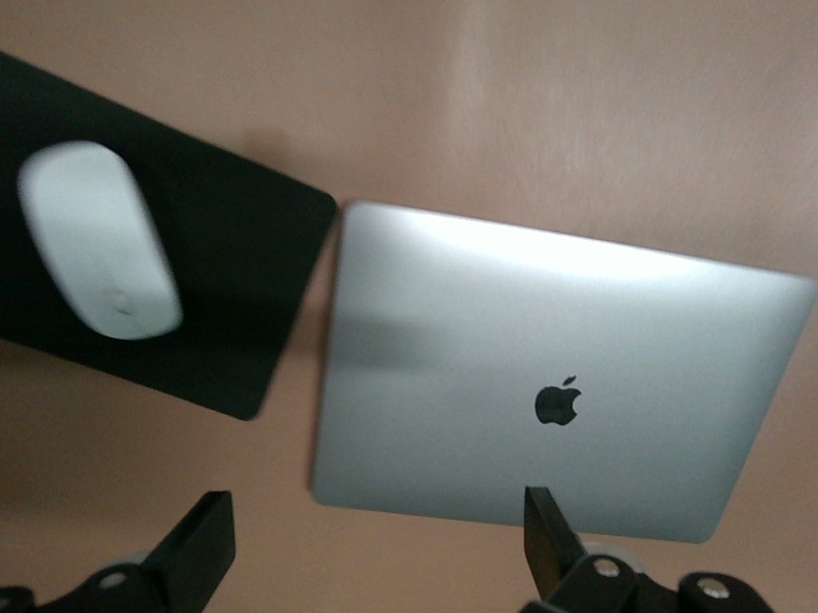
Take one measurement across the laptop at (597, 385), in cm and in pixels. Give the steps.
Real size ≈ 30.3 cm
Endpoints: (329, 350), (766, 407)
Size in pixels = √((766 − 329)² + (407 − 350)²) = 441 px
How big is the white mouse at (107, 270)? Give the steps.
Real size ≈ 11.2 cm
Endpoints: (59, 145), (134, 338)
Size in pixels = √((134 − 59)² + (338 − 145)²) = 207 px
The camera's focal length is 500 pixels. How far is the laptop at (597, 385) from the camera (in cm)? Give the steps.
Depth = focal length × real size / size in pixels = 500 × 30.3 / 441 = 34.4 cm
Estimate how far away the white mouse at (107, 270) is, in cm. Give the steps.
Depth = focal length × real size / size in pixels = 500 × 11.2 / 207 = 27.1 cm
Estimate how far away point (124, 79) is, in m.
0.27
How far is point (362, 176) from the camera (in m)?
0.29
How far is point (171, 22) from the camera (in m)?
0.26
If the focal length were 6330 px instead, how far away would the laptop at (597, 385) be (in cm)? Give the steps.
Depth = focal length × real size / size in pixels = 6330 × 30.3 / 441 = 434.9 cm
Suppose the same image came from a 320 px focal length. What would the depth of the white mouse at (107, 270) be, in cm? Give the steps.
Depth = focal length × real size / size in pixels = 320 × 11.2 / 207 = 17.3 cm
